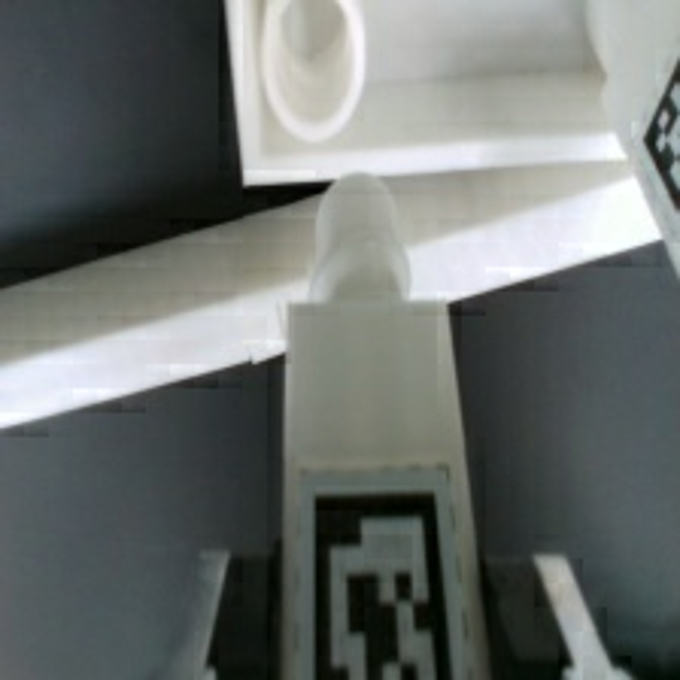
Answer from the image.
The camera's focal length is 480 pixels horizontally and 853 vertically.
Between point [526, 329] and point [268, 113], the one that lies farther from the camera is point [526, 329].
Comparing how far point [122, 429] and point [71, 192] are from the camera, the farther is point [122, 429].
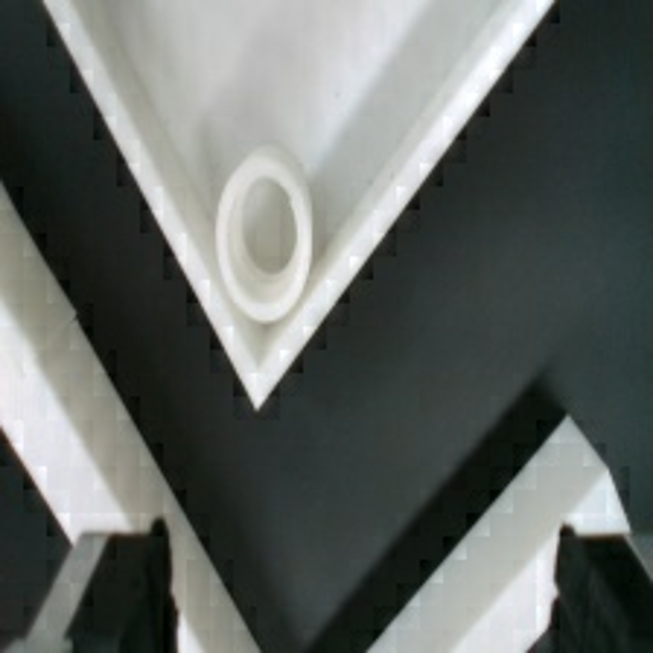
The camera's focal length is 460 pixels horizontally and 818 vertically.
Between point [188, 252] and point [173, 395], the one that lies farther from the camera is point [173, 395].
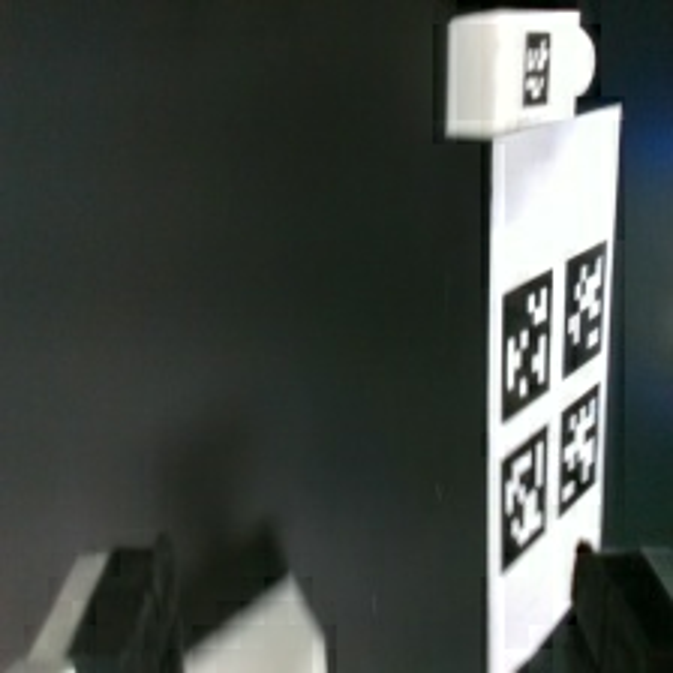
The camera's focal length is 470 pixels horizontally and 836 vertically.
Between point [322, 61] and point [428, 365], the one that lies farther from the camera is point [428, 365].
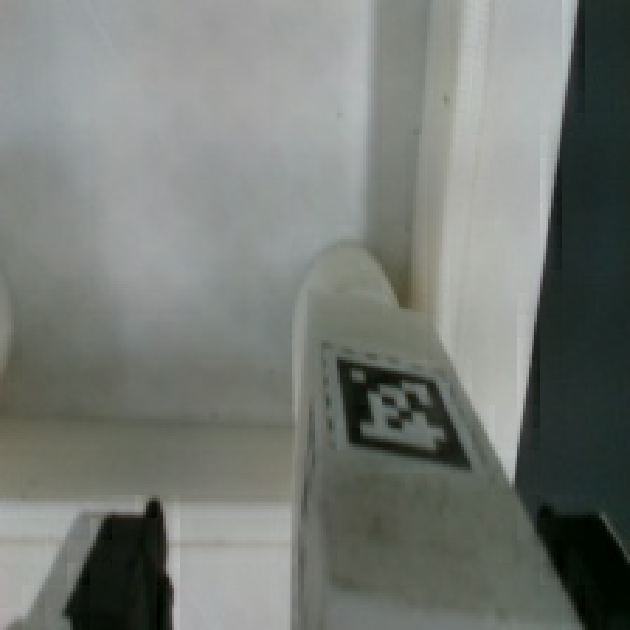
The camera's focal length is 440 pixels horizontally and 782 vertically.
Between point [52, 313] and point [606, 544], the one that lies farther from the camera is point [52, 313].
